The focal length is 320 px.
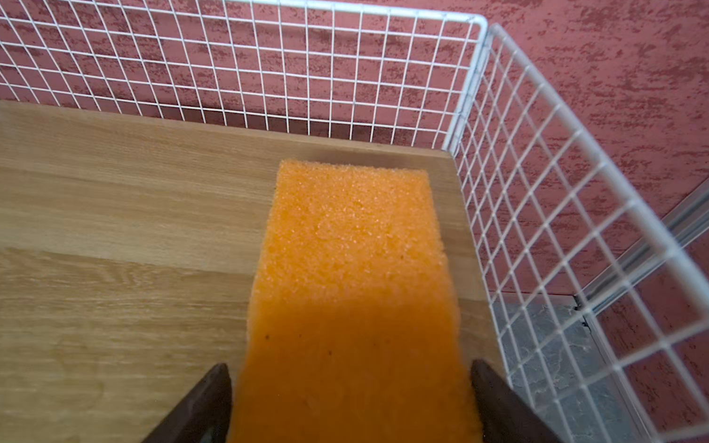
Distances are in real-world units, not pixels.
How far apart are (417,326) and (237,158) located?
0.128 m

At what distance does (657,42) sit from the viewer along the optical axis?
0.991 ft

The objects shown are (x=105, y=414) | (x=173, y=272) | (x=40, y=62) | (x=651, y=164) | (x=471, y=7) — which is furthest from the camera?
(x=651, y=164)

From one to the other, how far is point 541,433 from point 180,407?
0.265ft

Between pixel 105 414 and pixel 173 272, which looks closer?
pixel 105 414

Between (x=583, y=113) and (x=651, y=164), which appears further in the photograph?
(x=651, y=164)

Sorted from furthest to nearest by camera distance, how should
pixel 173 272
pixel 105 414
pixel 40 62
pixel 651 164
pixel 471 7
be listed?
1. pixel 651 164
2. pixel 40 62
3. pixel 471 7
4. pixel 173 272
5. pixel 105 414

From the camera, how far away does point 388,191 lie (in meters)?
0.137

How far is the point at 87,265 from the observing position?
12.4 cm

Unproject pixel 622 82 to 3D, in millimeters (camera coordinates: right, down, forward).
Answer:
(277, -136, 330)

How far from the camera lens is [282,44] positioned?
0.949 feet

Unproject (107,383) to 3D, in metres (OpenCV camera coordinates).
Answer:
(-0.078, 0.047, 0.100)

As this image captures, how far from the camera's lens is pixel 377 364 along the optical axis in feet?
0.297

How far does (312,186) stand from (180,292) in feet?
0.208

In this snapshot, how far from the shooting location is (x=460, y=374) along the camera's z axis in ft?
0.298

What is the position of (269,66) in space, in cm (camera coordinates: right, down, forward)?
(-8.5, -14.6, 30.6)

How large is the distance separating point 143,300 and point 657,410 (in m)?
0.741

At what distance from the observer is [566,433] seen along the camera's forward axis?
1.613 ft

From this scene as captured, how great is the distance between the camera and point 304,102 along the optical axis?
33.5 cm

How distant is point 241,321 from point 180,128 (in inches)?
5.00

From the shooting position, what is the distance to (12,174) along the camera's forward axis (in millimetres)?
149

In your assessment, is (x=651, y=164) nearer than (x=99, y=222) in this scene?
No

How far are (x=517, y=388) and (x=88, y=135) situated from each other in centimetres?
64.8
